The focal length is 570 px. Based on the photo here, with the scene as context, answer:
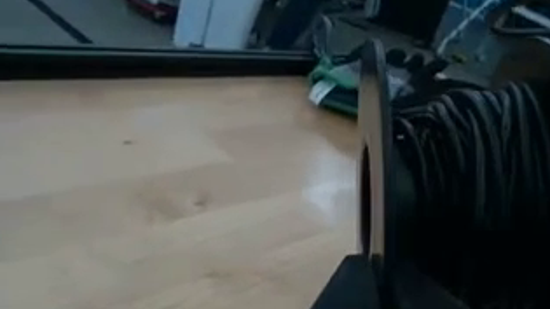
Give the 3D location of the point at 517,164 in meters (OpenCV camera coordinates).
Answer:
(0.053, 0.002, 0.119)

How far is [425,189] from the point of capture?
12.0 centimetres

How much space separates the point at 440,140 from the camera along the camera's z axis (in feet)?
0.409

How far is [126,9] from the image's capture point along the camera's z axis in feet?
10.763

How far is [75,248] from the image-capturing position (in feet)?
0.882

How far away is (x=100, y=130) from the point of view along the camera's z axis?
1.223 ft

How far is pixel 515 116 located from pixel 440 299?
0.059m

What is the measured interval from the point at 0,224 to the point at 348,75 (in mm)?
362

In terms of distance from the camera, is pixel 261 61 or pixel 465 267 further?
pixel 261 61

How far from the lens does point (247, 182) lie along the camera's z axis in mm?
371

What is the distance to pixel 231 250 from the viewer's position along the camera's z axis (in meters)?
0.302

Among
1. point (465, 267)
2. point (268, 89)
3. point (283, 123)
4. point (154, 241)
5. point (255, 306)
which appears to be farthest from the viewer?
point (268, 89)

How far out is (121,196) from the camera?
12.48 inches

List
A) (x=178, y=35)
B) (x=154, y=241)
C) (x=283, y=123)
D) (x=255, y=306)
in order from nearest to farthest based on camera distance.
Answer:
1. (x=255, y=306)
2. (x=154, y=241)
3. (x=283, y=123)
4. (x=178, y=35)

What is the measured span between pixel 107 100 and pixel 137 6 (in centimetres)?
313.2

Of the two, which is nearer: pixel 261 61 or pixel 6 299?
pixel 6 299

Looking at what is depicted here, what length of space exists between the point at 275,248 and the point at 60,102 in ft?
0.593

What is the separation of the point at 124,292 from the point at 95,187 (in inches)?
3.27

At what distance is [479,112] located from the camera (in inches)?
4.92

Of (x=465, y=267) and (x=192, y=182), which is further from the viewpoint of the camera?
(x=192, y=182)

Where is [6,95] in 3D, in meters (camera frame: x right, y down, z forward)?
(-0.168, -0.037, 0.377)

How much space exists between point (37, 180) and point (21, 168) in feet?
0.042

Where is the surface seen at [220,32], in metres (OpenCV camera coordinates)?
(-0.259, -0.602, 2.882)
